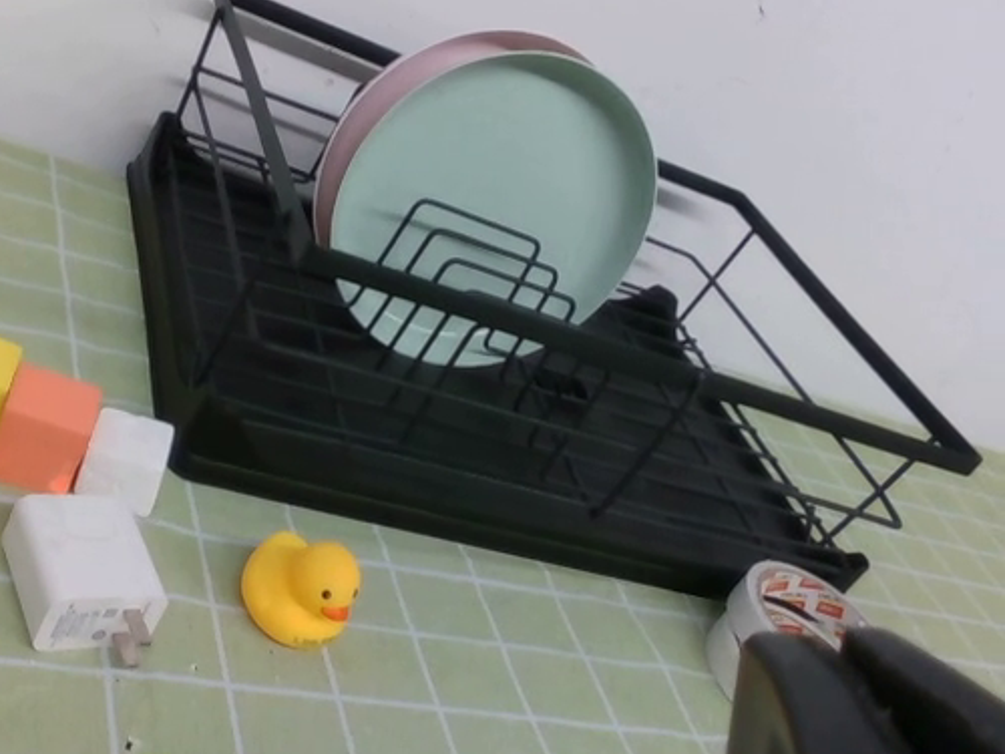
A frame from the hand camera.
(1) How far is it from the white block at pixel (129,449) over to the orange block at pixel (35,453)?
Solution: It's about 3.8 centimeters.
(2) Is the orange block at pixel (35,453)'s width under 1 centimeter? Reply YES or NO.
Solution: NO.
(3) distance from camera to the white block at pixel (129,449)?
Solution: Estimated at 50.5 centimeters.
